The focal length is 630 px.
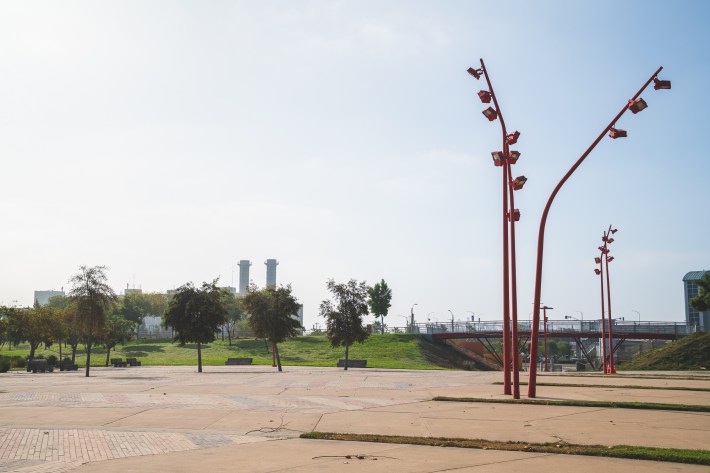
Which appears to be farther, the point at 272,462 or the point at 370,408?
the point at 370,408

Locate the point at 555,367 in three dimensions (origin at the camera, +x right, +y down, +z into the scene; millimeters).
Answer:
(21265, 13894, 66438)

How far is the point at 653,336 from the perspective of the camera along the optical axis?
67562 mm

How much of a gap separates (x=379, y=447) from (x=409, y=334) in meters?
69.8

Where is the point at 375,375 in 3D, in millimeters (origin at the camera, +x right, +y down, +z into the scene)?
(1121, 7600, 34250)

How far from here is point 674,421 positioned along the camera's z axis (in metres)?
13.2

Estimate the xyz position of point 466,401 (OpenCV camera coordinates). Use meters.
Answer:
(3.14, 4.65, 17.66)

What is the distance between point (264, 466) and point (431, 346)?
224ft

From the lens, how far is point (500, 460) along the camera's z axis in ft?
29.6

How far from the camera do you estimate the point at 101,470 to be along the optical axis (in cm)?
858

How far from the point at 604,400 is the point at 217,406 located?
10751 mm

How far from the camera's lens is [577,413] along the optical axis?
14672 millimetres

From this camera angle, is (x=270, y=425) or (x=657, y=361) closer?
(x=270, y=425)

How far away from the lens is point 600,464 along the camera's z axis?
28.6 feet

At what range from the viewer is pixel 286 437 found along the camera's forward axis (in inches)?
455

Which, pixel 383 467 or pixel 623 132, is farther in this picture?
pixel 623 132

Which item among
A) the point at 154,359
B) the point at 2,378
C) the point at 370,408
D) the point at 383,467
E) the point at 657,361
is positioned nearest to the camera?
the point at 383,467

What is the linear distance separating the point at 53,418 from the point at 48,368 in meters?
34.3

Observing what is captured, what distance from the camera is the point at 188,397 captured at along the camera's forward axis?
19359 mm

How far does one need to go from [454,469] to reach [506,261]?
11.9 metres

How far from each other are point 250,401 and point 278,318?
950 inches

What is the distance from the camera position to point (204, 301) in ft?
132

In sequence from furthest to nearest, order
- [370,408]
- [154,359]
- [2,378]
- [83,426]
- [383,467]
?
[154,359]
[2,378]
[370,408]
[83,426]
[383,467]
